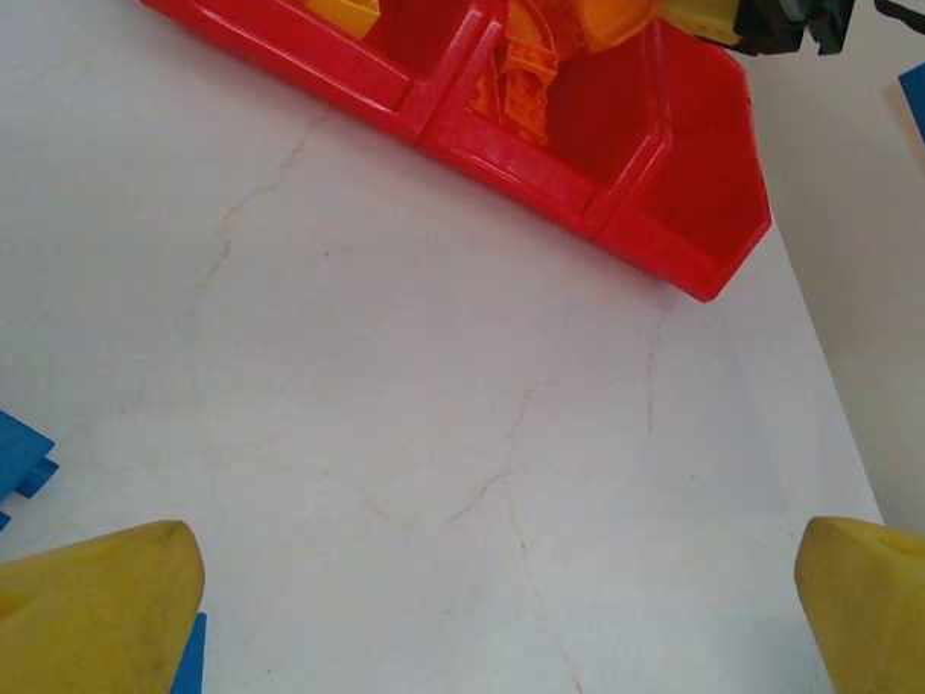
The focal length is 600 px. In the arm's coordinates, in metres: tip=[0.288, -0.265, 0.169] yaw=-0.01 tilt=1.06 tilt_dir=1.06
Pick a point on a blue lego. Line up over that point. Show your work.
Blue lego: pixel (25, 464)
Going straight down, the gripper lands at: (207, 575)
Gap right in the picture ≈ -0.059 m
Gap up in the picture ≈ 0.024 m
Picture right, in the arm's axes = (cos(yaw), sin(yaw)) = (cos(-0.01), sin(-0.01)) = (1.000, -0.010)
Picture up, in the arm's axes = (-sin(yaw), cos(yaw)) = (0.010, 1.000)
Move = gap right * picture right + gap up * picture up = -0.059 * (1.000, -0.010) + 0.024 * (0.010, 1.000) = (-0.059, 0.025) m
Target = tip + move = (0.288, -0.265) + (-0.059, 0.025) = (0.229, -0.240) m
Length of the move = sqrt((-0.059)^2 + 0.025^2) = 0.064 m
Lined up already (within 0.02 m)? 0.064 >= 0.02, so no
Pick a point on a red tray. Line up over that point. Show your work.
Red tray: pixel (647, 169)
Going straight down, the gripper lands at: (207, 575)
Gap right in the picture ≈ 0.176 m
Gap up in the picture ≈ 0.211 m
Picture right, in the arm's axes = (cos(yaw), sin(yaw)) = (cos(-0.01), sin(-0.01)) = (1.000, -0.010)
Picture up, in the arm's axes = (-sin(yaw), cos(yaw)) = (0.010, 1.000)
Move = gap right * picture right + gap up * picture up = 0.176 * (1.000, -0.010) + 0.211 * (0.010, 1.000) = (0.178, 0.209) m
Target = tip + move = (0.288, -0.265) + (0.178, 0.209) = (0.466, -0.056) m
Length of the move = sqrt(0.178^2 + 0.209^2) = 0.275 m
Lined up already (within 0.02 m)? 0.275 >= 0.02, so no
